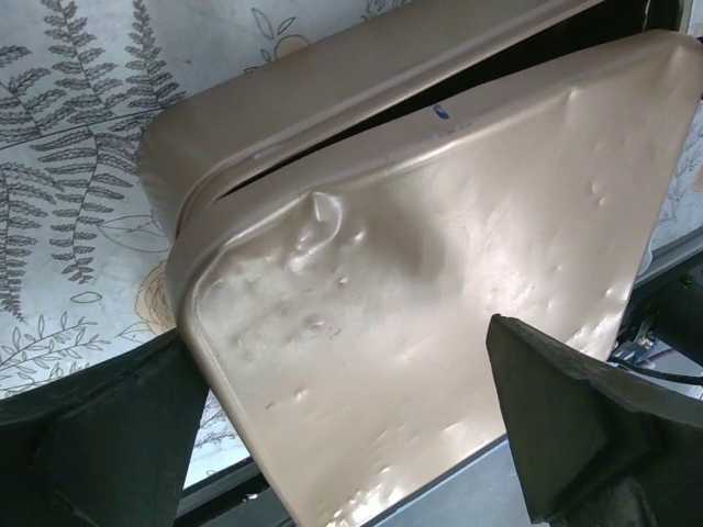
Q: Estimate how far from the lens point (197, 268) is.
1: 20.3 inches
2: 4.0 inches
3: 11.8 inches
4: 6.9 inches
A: 2: 4.0 inches
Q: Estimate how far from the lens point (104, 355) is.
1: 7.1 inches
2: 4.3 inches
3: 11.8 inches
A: 1: 7.1 inches
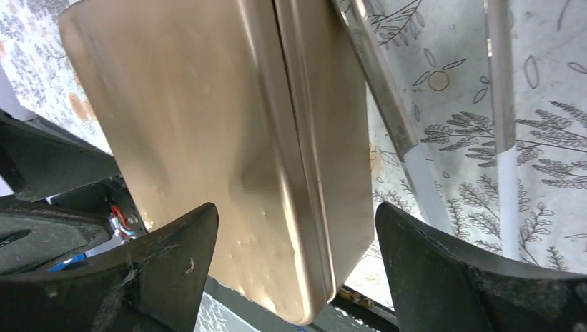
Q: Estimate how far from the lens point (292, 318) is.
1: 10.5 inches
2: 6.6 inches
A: 2: 6.6 inches
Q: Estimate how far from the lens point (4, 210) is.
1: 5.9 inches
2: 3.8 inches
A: 1: 5.9 inches
